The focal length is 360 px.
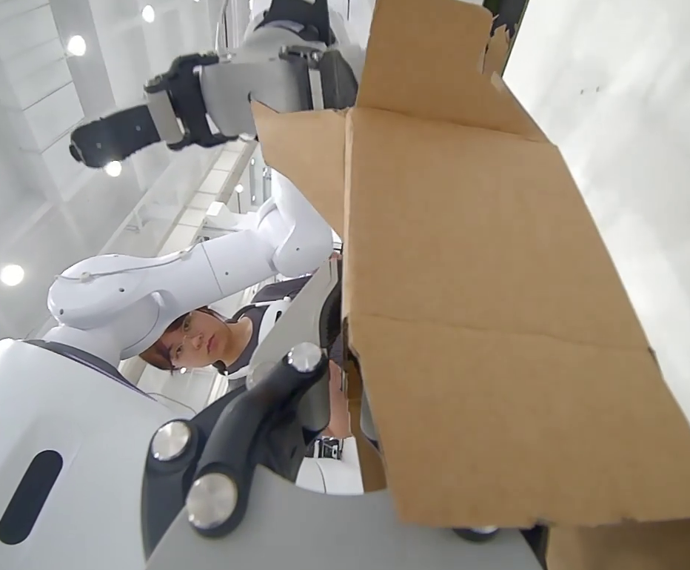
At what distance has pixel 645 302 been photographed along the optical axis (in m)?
0.233

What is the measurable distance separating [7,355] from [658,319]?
573 millimetres

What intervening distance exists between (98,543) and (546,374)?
1.254ft

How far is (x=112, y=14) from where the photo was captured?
12.929 ft

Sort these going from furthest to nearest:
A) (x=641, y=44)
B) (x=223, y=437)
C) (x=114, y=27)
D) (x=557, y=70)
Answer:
(x=114, y=27) > (x=557, y=70) > (x=641, y=44) > (x=223, y=437)

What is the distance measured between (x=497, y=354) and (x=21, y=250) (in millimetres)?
5050

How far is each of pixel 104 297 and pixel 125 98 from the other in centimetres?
546.6

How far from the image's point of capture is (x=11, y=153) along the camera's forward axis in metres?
3.658

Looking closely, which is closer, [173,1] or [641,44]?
[641,44]

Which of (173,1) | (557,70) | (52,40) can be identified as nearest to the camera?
(557,70)

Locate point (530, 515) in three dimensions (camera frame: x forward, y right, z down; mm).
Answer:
(56, 29, 37)

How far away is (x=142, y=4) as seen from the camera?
4.340m

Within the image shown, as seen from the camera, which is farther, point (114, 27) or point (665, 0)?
point (114, 27)

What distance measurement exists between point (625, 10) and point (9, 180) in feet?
17.247

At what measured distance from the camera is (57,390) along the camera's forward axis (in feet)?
1.106

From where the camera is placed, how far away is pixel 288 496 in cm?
6.2

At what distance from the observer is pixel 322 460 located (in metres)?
0.454

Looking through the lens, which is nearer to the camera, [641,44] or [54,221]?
[641,44]

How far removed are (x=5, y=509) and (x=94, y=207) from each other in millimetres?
5380

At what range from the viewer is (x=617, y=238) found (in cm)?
26.0

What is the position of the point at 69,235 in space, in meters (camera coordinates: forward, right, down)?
(4.189, -3.317, -0.592)

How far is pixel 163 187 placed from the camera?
18.209 ft

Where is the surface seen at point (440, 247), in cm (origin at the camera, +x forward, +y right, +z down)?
(8.6, 2.3, -0.9)
